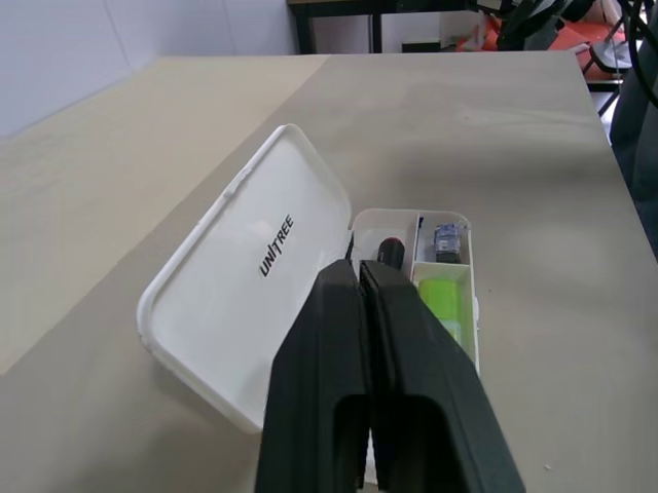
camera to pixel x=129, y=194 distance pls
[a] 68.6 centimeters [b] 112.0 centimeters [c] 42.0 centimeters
c
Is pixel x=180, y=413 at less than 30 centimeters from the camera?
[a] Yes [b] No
a
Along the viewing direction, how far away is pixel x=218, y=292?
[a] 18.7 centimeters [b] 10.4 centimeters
a
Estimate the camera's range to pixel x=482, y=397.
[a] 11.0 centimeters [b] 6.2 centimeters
b
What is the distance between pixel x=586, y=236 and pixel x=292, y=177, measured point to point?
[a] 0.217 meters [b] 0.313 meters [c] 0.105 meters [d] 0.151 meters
a
